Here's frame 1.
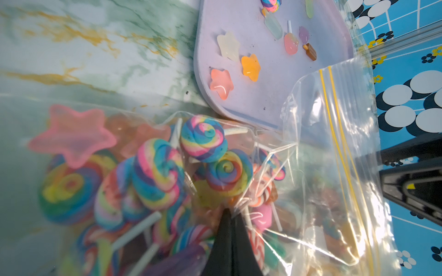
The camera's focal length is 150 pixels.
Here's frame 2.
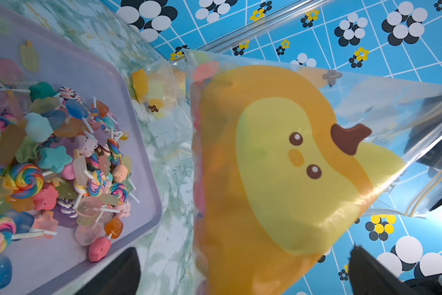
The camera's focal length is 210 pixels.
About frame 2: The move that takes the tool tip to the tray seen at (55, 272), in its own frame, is 17.0 centimeters to the left, 10.6 centimeters down and 6.2 centimeters forward.
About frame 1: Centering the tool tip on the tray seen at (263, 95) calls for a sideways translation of 3.4 centimeters to the right.
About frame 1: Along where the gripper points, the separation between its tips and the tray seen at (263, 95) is 8.7 centimeters.
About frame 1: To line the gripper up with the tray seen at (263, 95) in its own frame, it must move 4.8 centimeters up.
